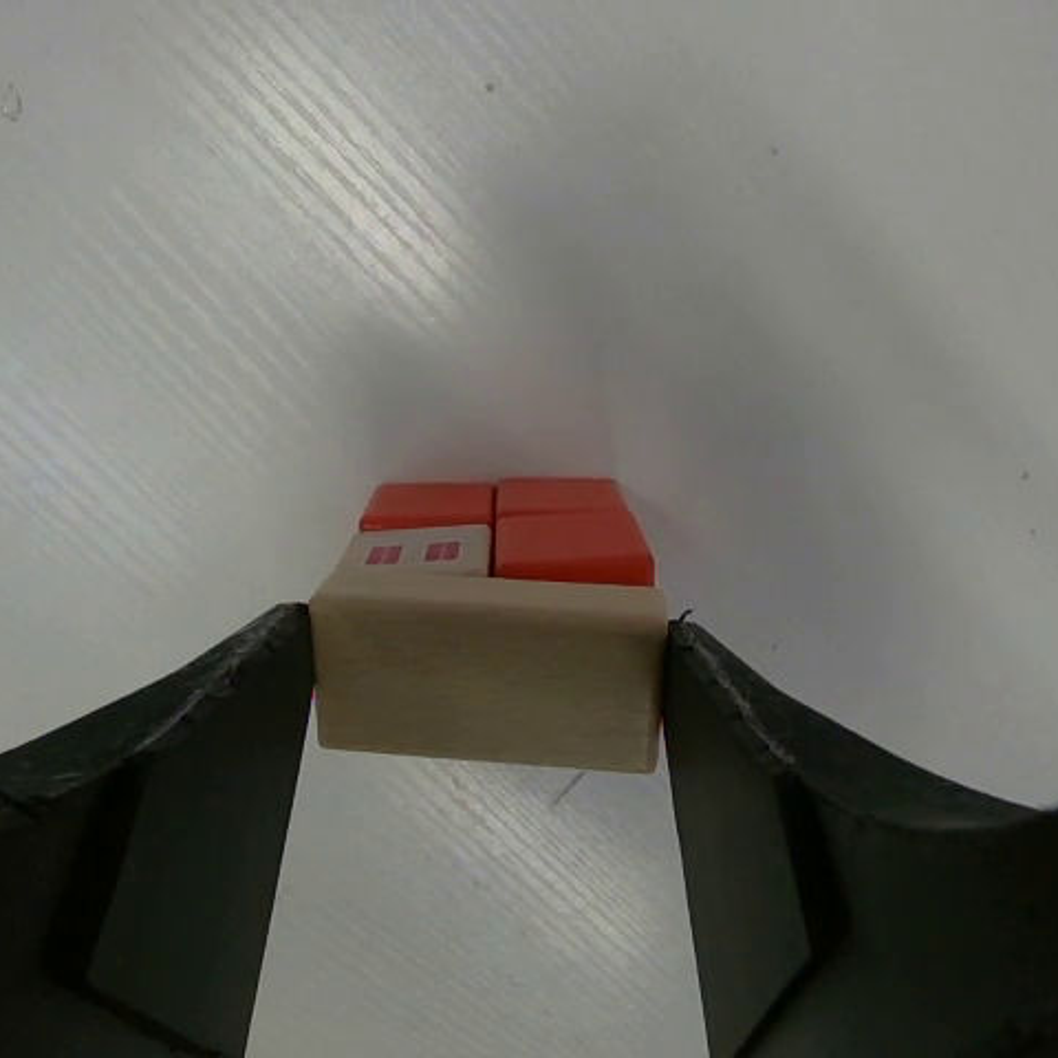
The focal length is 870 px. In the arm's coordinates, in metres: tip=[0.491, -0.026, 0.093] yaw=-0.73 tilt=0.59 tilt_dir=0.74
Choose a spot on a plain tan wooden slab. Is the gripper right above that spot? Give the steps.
Plain tan wooden slab: pixel (488, 673)
Going straight down, the gripper lands at: (487, 633)
Offset right in the image: about 0.000 m
Offset up in the image: about -0.006 m
Image right, in the arm's axes = (cos(yaw), sin(yaw)) = (cos(-0.73), sin(-0.73)) = (0.745, -0.667)
Image up, in the arm's axes = (-sin(yaw), cos(yaw)) = (0.667, 0.745)
Move = offset right * image right + offset up * image up = 0.000 * (0.745, -0.667) + (-0.006) * (0.667, 0.745) = (-0.004, -0.004) m
Target = tip + move = (0.491, -0.026) + (-0.004, -0.004) = (0.487, -0.030) m
Length of the move = sqrt((-0.004)^2 + (-0.004)^2) = 0.006 m
Lined up (within 0.02 m)? 0.006 < 0.02, so yes
